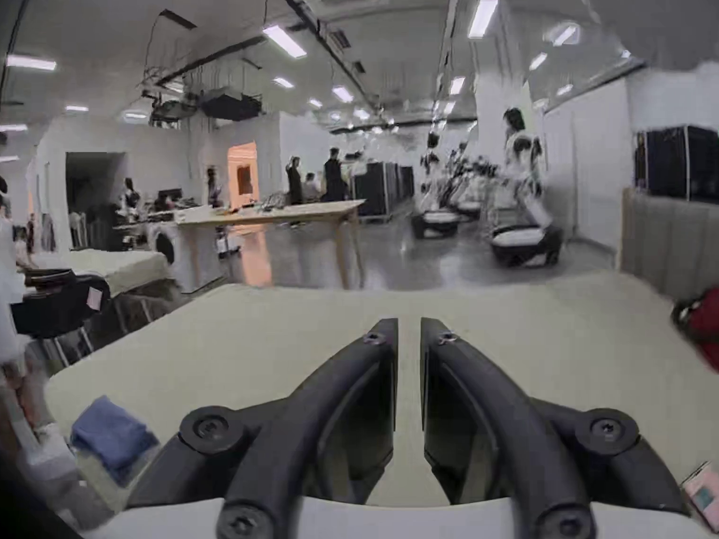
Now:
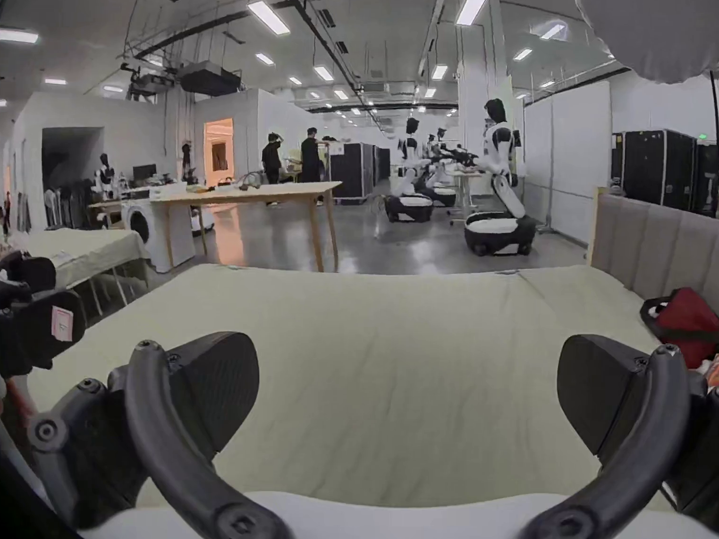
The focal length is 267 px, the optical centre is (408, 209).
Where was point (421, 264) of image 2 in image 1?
[449, 279]
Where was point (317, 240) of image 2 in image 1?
[342, 259]
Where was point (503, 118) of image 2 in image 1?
[522, 126]
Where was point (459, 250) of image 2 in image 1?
[487, 264]
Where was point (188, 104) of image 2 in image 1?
[211, 129]
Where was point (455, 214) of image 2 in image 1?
[482, 227]
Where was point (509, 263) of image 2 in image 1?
[537, 274]
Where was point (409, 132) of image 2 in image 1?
[430, 148]
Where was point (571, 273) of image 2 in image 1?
[600, 281]
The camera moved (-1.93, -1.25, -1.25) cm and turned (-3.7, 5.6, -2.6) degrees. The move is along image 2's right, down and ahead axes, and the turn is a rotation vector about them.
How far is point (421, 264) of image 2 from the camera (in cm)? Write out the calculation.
Same point in image 1: (449, 279)
Lens distortion: small
Corrected for the turn = (449, 279) rotated by (3.7, -5.6, 2.6) degrees = (419, 261)
Disparity in y = 261 - 264 = -3 px, too small to triangulate
Depth by eye ≈ 242.0 cm
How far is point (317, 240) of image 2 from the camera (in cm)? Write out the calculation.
Same point in image 1: (342, 259)
Lens distortion: small
Corrected for the turn = (342, 259) rotated by (3.7, -5.6, 2.6) degrees = (312, 239)
Disparity in x = 312 - 317 = -5 px, too small to triangulate
Depth by eye ≈ 187.8 cm
